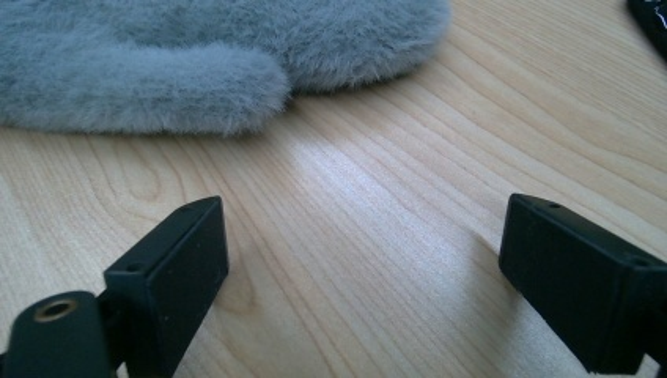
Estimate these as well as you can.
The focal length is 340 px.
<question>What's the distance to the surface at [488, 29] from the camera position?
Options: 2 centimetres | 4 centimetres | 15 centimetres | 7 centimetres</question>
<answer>15 centimetres</answer>
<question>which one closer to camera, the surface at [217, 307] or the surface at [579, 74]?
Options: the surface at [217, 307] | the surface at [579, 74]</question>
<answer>the surface at [217, 307]</answer>
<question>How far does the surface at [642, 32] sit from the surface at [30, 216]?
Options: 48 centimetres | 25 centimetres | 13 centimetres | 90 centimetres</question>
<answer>25 centimetres</answer>
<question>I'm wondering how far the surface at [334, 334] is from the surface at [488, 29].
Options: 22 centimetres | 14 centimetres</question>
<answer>14 centimetres</answer>
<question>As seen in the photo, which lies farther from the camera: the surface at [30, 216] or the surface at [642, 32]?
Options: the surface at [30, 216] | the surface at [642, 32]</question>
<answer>the surface at [642, 32]</answer>
